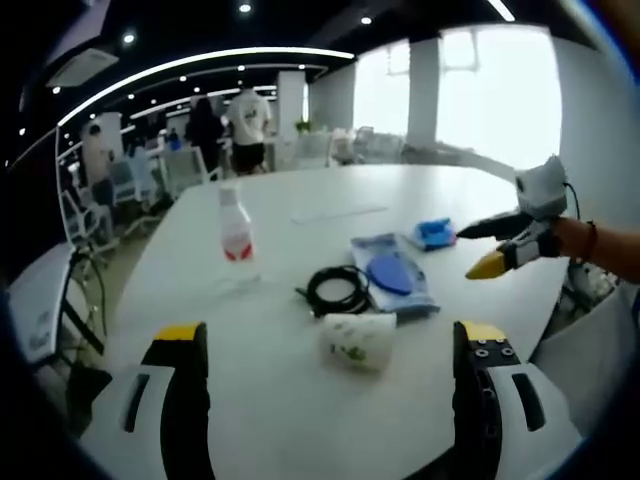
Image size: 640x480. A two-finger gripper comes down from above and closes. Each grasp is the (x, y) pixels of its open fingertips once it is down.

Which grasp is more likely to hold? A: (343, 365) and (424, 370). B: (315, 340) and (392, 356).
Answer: B

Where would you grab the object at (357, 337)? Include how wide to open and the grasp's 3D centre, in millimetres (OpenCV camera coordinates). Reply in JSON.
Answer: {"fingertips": [[342, 371], [362, 313]], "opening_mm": 88, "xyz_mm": [30, 123, 224]}

